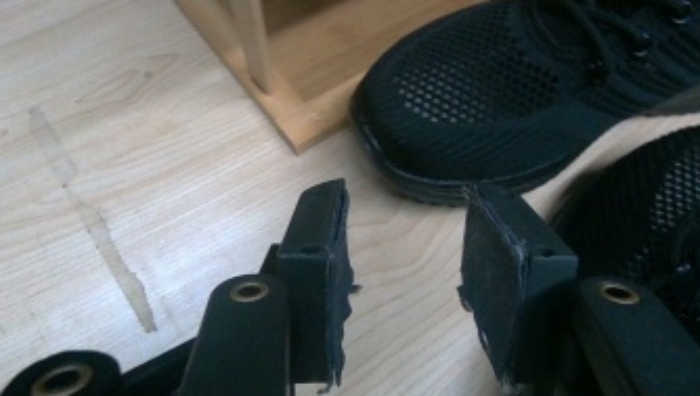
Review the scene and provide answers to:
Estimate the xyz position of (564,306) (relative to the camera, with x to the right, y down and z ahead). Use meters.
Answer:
(0.037, 0.019, 0.076)

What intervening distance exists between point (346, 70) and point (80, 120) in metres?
0.15

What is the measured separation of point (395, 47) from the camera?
0.695 ft

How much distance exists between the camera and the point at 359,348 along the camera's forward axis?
20.1 centimetres

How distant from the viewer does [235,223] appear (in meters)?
0.23

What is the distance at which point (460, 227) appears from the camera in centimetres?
23.0

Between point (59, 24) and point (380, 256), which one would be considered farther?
point (59, 24)

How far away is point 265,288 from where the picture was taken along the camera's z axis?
0.07m

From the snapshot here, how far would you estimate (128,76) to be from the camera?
266 mm

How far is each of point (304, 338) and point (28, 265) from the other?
195 mm

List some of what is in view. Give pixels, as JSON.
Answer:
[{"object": "black mesh lace-up shoe", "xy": [550, 70]}]

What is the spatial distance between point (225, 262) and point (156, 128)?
0.09 meters

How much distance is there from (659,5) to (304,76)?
6.91 inches

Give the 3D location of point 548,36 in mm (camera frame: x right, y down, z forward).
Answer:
(84, -68, 190)

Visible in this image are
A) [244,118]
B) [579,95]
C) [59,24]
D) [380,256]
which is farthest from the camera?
[59,24]

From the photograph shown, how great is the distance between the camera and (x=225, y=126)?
0.25m

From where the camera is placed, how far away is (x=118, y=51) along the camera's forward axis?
0.899 ft
